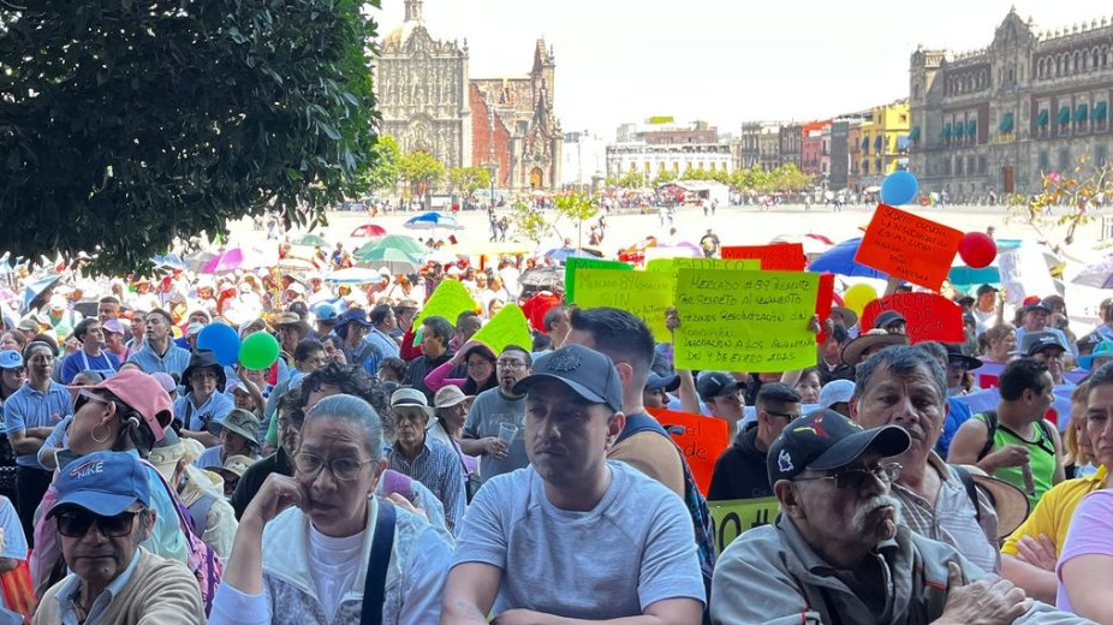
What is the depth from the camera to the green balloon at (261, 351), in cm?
1010.2
